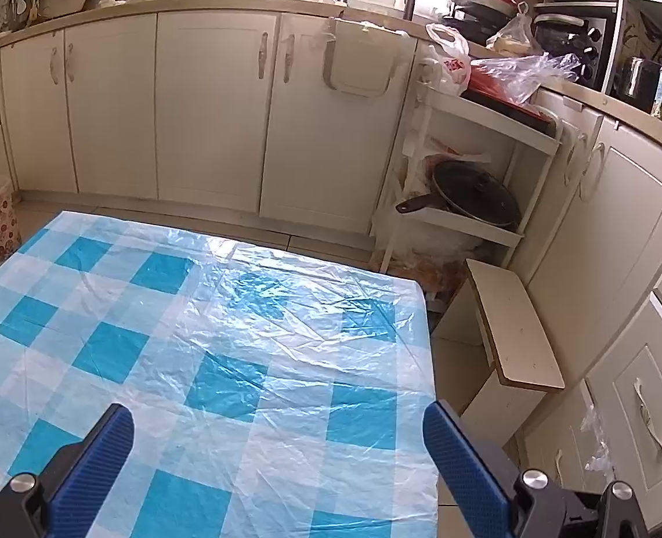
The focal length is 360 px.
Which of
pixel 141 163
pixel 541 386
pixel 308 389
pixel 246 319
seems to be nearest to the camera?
pixel 308 389

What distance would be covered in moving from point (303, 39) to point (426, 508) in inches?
39.89

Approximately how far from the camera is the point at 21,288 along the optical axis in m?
0.28

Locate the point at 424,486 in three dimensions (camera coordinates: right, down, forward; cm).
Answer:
(7.6, 15.6, 22.3)

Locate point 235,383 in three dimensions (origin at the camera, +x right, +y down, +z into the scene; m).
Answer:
(-0.075, 0.091, 0.266)

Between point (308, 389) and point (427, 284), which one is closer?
point (308, 389)

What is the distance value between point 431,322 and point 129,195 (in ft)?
3.67

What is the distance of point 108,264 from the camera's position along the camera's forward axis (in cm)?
34.1

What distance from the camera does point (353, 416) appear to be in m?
0.27

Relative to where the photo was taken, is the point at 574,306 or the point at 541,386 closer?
the point at 541,386

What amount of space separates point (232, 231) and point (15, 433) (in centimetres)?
104.7

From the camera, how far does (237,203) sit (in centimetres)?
114.5

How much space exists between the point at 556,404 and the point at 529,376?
12.5 cm

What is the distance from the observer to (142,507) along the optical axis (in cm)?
16.7

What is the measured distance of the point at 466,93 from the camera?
752 millimetres

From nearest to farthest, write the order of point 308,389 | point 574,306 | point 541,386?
point 308,389 → point 541,386 → point 574,306

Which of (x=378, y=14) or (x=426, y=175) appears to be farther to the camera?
(x=426, y=175)

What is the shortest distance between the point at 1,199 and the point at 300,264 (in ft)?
3.61

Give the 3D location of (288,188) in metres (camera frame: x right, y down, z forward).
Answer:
(-0.130, -0.255, 1.102)

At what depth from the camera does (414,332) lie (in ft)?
1.16

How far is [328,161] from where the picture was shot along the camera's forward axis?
1042mm

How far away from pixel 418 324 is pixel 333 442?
0.17 m

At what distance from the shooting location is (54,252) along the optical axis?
0.34 m
